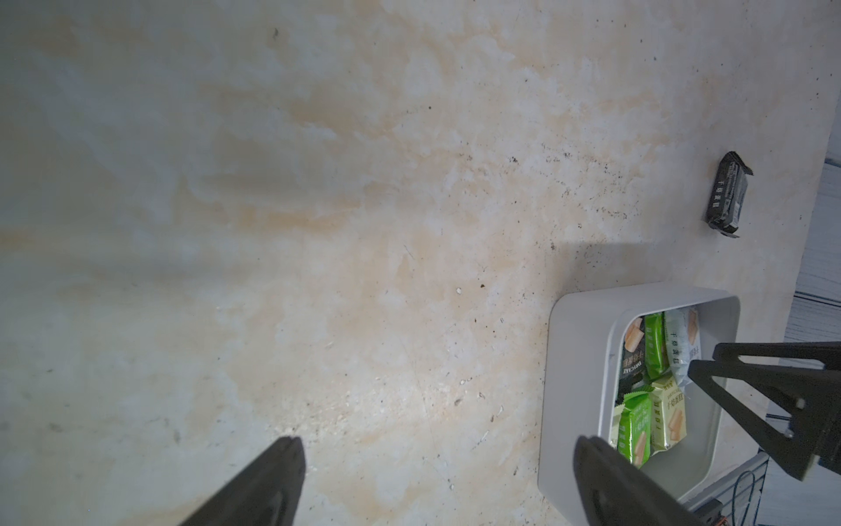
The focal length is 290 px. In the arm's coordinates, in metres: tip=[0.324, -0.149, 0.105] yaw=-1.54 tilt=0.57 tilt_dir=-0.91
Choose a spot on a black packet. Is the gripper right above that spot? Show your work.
Black packet: at (731, 181)
Spot straight below the gripper: (353, 339)
Error right in the image ≈ 0.407 m
Error up in the image ≈ 0.104 m
Image right, in the arm's axes = (cos(yaw), sin(yaw)) = (cos(-1.54), sin(-1.54)) = (0.031, -1.000)
Image up, in the arm's axes = (-sin(yaw), cos(yaw)) = (1.000, 0.031)
Move = error right × image right + error up × image up = 0.407 × (0.031, -1.000) + 0.104 × (1.000, 0.031) = (0.117, -0.404) m
New position = tip + move = (0.324, -0.149) + (0.117, -0.404) = (0.441, -0.553) m
Distance to move = √(0.117² + (-0.404)²) = 0.421 m
Lined up (within 0.02 m)? 0.421 ≥ 0.02, so no
